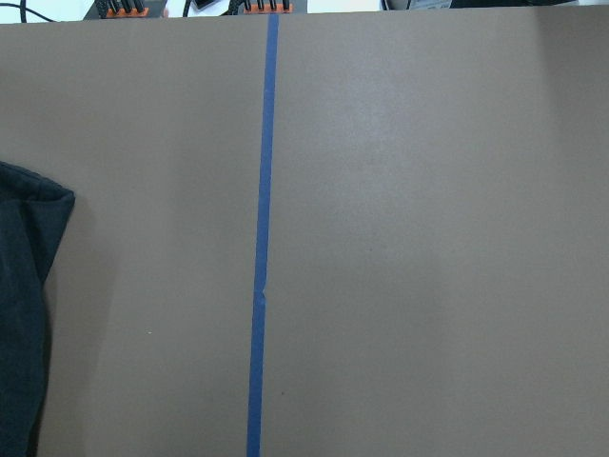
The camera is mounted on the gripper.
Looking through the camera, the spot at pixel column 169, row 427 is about 33.0 centimetres away.
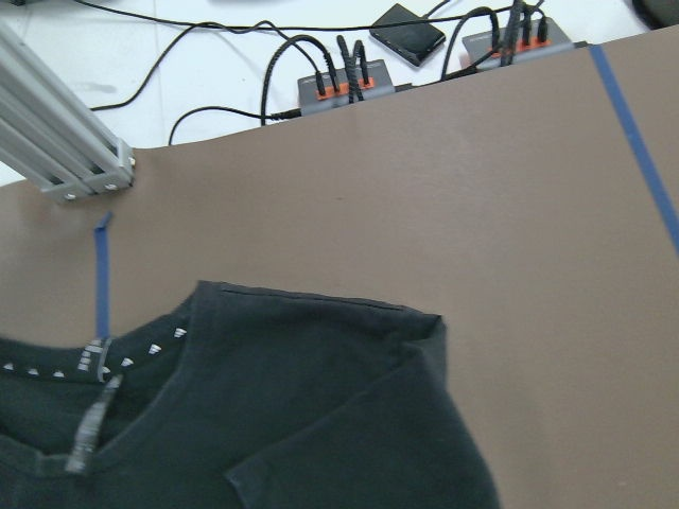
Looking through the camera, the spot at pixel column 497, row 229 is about 34.3 centimetres away.
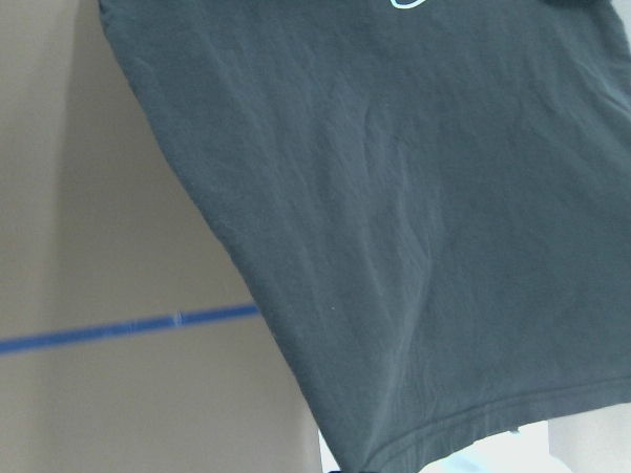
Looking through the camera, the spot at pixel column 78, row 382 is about 33.4 centimetres away.
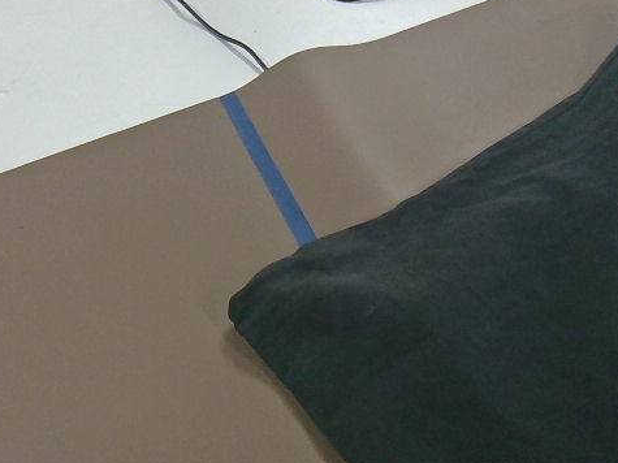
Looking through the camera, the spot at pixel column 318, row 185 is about 32.1 centimetres away.
